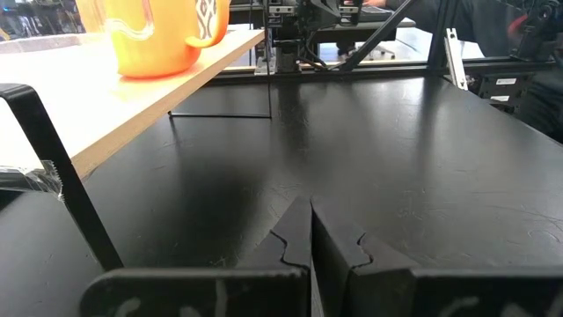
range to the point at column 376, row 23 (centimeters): 102.6
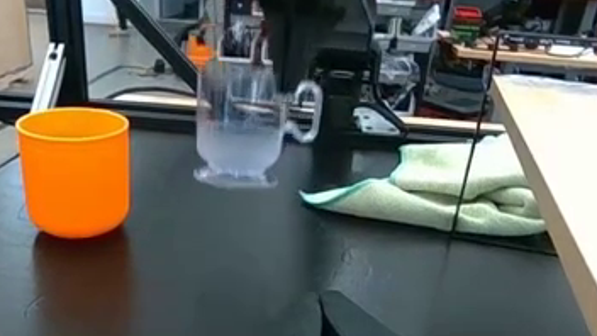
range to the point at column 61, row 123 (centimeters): 46.3
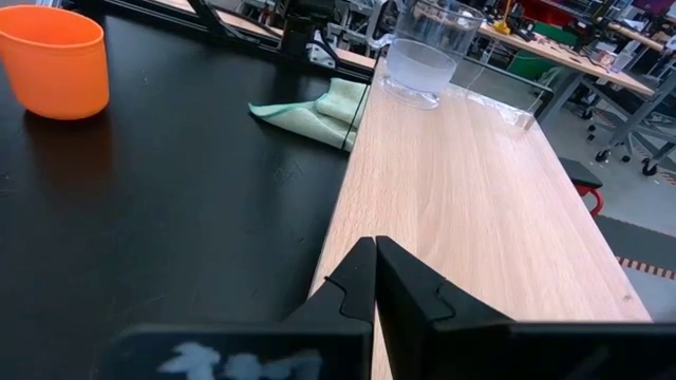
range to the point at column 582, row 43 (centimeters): 256.6
